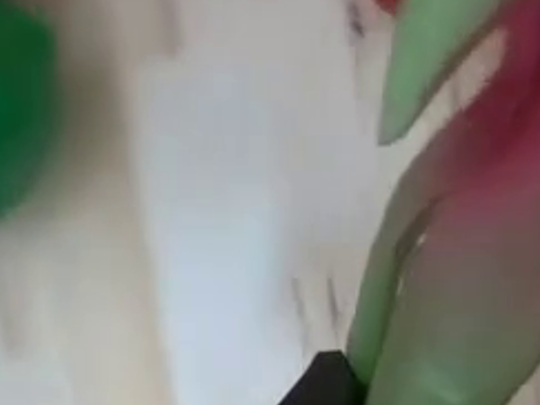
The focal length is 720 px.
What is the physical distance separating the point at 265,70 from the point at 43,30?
0.206 ft

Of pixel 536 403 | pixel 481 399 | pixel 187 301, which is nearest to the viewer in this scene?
pixel 481 399

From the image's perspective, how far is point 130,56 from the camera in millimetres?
225

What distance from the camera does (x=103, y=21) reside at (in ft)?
0.74

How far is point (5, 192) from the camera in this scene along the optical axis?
19.7 centimetres

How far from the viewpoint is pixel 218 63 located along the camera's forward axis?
21.9 cm

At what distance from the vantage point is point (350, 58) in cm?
21.0

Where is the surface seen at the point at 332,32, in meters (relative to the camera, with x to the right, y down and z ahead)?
(0.018, -0.049, 0.211)

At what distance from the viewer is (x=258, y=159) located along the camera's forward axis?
0.22 m

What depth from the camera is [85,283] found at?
230mm

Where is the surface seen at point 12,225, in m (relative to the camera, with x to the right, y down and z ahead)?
(-0.083, 0.008, 0.235)

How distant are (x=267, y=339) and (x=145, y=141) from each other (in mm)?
71

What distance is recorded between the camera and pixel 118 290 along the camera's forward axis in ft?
0.75

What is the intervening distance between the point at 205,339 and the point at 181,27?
0.310 ft

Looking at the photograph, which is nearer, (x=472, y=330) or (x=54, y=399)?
(x=472, y=330)

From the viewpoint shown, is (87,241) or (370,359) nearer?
(370,359)

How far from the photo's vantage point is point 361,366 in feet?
0.31

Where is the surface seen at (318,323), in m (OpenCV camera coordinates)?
(0.015, 0.036, 0.214)

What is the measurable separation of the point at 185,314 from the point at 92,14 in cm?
9.7

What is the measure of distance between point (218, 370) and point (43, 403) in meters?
0.06

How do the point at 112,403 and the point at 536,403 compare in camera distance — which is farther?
the point at 112,403

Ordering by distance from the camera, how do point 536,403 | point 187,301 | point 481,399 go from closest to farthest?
1. point 481,399
2. point 536,403
3. point 187,301
